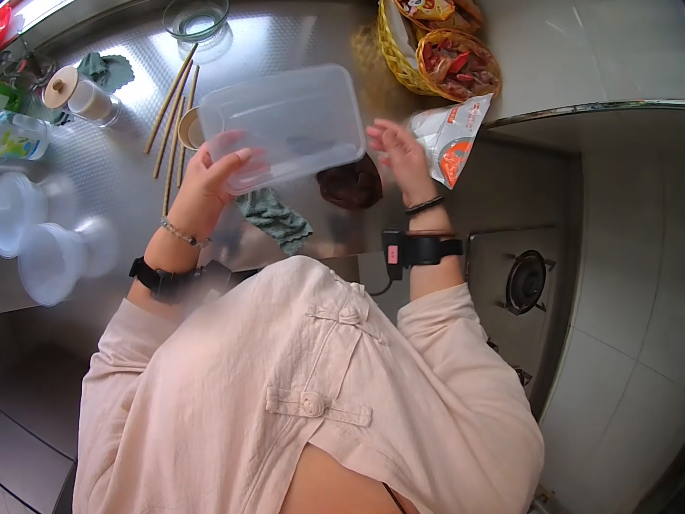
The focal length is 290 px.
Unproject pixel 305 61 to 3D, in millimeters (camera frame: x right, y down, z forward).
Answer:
(-91, -542, 674)

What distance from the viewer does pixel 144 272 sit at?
0.26 metres

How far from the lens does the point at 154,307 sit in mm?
256

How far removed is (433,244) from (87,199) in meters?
0.59

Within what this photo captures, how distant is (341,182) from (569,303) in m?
0.81

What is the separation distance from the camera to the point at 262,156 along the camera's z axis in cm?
32.2

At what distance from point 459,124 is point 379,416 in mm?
439

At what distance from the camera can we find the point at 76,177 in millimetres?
361

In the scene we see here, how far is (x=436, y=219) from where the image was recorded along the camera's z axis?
365mm

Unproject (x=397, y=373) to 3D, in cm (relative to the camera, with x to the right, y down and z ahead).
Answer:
(4.4, 9.2, 21.8)

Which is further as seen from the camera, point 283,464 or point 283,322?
point 283,322

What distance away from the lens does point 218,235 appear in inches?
25.43

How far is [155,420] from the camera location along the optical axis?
14.2 cm

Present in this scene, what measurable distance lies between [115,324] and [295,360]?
21.7 cm

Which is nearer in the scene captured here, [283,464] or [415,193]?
[283,464]

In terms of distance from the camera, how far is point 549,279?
0.71 metres

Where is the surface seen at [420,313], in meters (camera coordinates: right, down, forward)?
(0.104, 0.073, 0.376)

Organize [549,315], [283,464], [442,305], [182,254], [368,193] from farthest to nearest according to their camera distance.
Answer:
[549,315] → [368,193] → [442,305] → [182,254] → [283,464]

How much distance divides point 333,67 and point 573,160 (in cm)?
79.3

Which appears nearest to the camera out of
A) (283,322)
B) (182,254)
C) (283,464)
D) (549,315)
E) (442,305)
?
(283,464)

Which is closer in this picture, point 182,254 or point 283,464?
point 283,464

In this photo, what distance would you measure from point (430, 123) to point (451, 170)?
0.11 metres

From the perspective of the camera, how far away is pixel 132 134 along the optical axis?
0.39m
